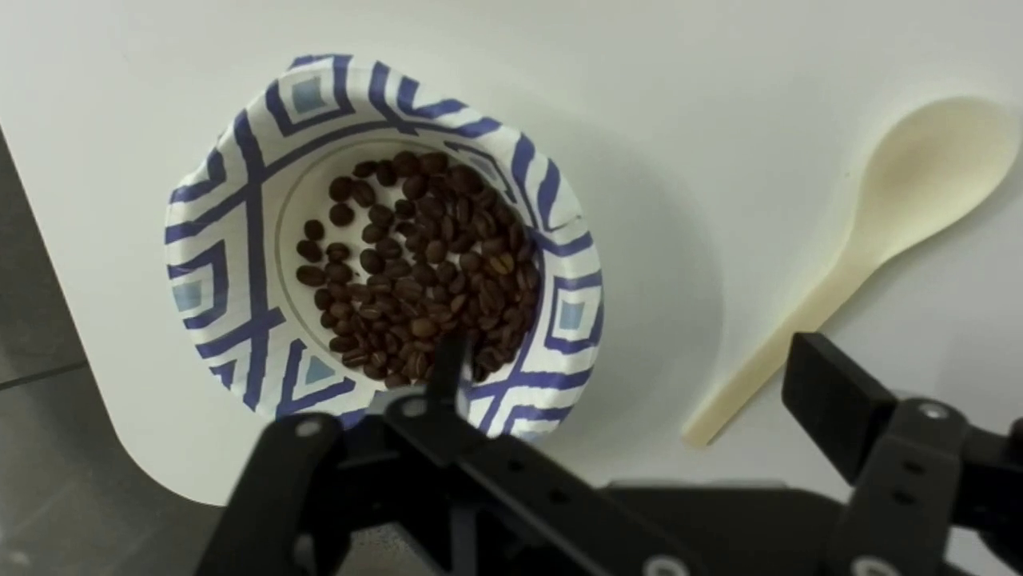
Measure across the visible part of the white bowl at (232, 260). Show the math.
True size ≈ 14.0 cm
Edge pixels: (166, 224), (600, 261)
Apparent size = √((600 − 166)² + (261 − 224)²) = 436 px
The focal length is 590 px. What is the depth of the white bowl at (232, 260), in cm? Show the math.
Depth = focal length × true size ÷ apparent size = 590 × 14.0 ÷ 436 = 18.9 cm
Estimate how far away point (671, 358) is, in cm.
22.0
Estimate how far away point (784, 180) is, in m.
0.19
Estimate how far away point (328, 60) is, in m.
0.16
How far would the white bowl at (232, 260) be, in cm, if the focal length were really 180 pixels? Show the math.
Depth = focal length × true size ÷ apparent size = 180 × 14.0 ÷ 436 = 5.8 cm
